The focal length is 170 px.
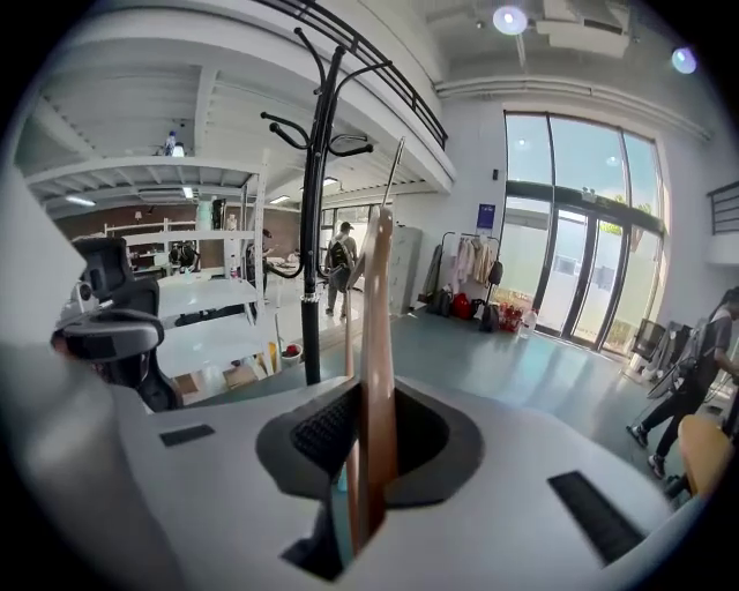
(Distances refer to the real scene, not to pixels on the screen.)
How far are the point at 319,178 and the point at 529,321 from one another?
3.674 m

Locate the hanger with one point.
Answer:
(377, 346)

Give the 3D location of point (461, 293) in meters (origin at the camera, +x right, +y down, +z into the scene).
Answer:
(1.744, 0.021, 3.124)

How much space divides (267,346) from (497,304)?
365.2 cm

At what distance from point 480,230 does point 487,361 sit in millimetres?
2359

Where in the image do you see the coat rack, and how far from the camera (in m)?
[313, 230], 0.424 m

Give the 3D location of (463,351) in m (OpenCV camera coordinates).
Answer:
(1.202, 0.760, 2.031)

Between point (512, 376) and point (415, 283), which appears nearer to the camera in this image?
point (512, 376)

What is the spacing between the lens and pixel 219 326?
4.350 ft

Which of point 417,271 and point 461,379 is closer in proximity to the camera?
point 461,379

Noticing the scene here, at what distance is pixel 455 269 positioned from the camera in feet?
10.071

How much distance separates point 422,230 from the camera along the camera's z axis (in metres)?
3.638

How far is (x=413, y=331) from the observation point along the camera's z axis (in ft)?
8.237

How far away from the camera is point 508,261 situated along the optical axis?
2719mm

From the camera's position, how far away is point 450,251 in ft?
10.472

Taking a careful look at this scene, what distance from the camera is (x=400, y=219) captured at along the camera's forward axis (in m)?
3.969

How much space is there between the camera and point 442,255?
10.887ft

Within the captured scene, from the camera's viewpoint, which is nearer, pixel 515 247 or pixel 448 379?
pixel 448 379

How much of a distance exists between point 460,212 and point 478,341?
7.944ft
